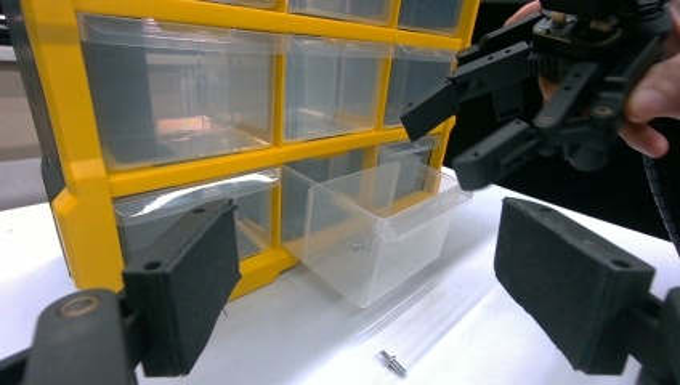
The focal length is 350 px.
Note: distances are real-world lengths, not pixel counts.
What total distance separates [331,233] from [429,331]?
11.5 cm

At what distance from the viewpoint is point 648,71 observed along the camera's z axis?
17.1 cm

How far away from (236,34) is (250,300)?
7.85 inches

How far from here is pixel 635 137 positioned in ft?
0.69

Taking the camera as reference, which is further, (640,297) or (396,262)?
(396,262)

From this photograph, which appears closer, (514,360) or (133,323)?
(133,323)

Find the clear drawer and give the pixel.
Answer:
(377, 236)

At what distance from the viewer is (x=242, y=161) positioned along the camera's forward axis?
0.25 m

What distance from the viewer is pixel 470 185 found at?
0.18 metres

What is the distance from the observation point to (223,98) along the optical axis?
0.23 m

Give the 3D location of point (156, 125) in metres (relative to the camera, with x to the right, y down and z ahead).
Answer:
(-0.110, -0.040, 0.207)

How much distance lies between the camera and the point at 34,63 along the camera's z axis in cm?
16.4

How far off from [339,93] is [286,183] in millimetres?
93

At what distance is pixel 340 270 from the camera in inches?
10.30

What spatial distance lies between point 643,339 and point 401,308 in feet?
0.81

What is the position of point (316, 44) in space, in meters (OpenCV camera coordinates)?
(-0.017, -0.107, 0.250)

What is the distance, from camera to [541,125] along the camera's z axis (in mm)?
168

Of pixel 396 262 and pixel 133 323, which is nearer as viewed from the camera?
pixel 133 323
